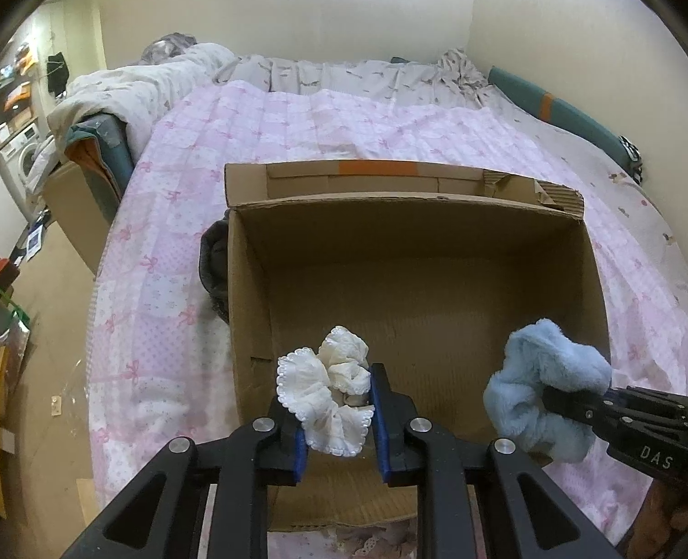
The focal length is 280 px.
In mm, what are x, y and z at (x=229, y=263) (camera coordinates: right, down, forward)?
(-59, -9, 138)

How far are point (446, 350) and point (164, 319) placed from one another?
0.29m

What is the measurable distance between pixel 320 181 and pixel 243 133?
0.33 metres

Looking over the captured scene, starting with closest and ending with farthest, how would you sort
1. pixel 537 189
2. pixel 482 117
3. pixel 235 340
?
pixel 235 340 → pixel 537 189 → pixel 482 117

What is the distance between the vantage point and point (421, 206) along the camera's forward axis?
0.16 metres

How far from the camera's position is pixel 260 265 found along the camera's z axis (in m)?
0.21

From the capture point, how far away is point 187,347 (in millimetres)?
242

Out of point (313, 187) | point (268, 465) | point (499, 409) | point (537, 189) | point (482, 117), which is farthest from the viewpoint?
point (482, 117)

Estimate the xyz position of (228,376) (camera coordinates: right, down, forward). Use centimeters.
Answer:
(-10.7, 8.8, 23.2)

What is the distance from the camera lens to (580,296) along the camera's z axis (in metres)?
0.19

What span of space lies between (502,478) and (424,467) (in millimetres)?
21

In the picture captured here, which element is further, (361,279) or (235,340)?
(361,279)

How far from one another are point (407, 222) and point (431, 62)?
165.5 cm

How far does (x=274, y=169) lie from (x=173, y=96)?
0.46 metres

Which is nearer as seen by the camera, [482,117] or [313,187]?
[313,187]

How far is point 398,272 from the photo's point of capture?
0.26m

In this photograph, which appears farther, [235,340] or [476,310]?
[476,310]

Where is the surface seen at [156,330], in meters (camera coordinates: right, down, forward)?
(-0.194, 0.050, 0.241)

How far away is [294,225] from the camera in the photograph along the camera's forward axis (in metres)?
0.17

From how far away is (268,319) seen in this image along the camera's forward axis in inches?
8.90

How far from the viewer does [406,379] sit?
0.742 feet

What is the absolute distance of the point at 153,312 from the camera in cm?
25.0

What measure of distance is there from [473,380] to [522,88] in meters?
1.44
